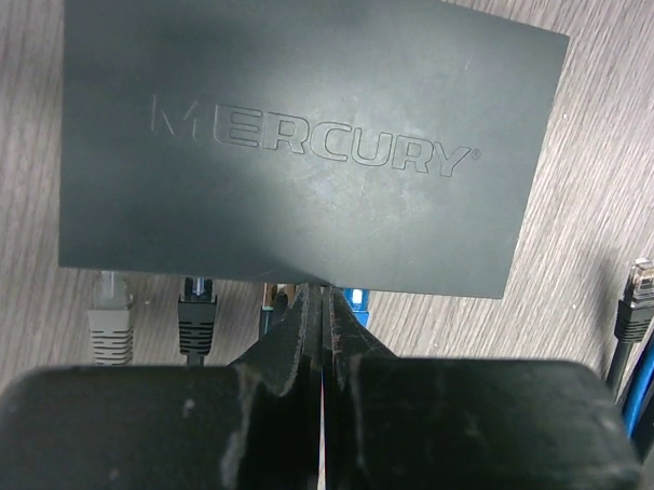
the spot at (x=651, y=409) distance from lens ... 0.250 m
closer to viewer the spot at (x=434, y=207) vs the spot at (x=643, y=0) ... the spot at (x=434, y=207)
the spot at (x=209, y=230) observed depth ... 0.136 m
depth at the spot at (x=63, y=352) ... 0.160 m
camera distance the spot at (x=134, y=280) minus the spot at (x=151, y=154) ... 0.032 m
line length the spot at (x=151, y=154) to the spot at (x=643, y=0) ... 0.209 m
